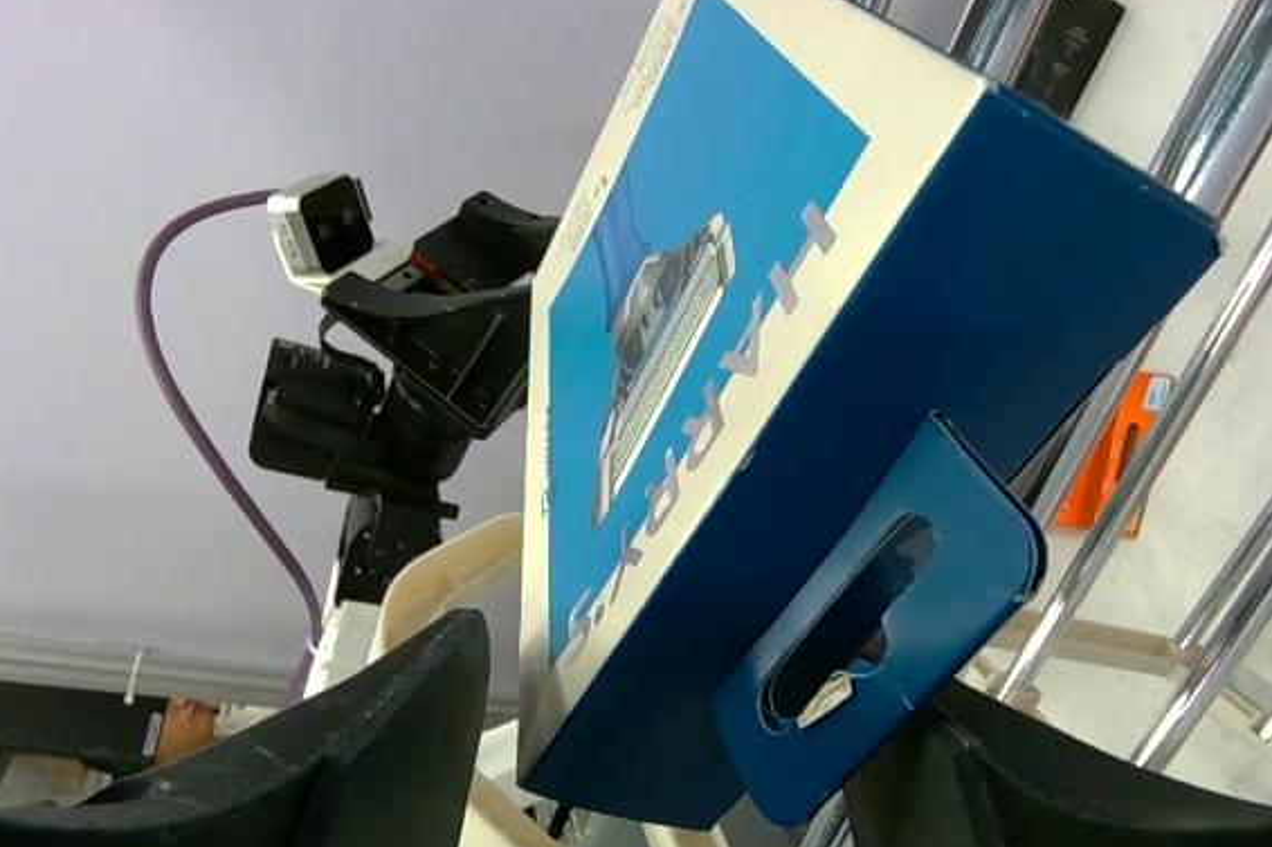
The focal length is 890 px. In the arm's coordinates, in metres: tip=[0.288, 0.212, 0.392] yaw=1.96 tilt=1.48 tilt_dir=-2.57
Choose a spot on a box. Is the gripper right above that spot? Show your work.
Box: pixel (814, 225)
Spot straight below the gripper: (641, 602)
Gap right in the image ≈ 0.069 m
Gap up in the image ≈ 0.019 m
Image right, in the arm's axes = (cos(yaw), sin(yaw)) = (cos(1.96), sin(1.96)) = (-0.379, 0.925)
Image up, in the arm's axes = (-sin(yaw), cos(yaw)) = (-0.925, -0.379)
Move = gap right × image right + gap up × image up = 0.069 × (-0.379, 0.925) + 0.019 × (-0.925, -0.379) = (-0.044, 0.057) m
Goal = tip + move = (0.288, 0.212) + (-0.044, 0.057) = (0.244, 0.269) m
Length of the move = √((-0.044)² + 0.057²) = 0.072 m
Lined up (within 0.02 m)? 0.072 ≥ 0.02, so no
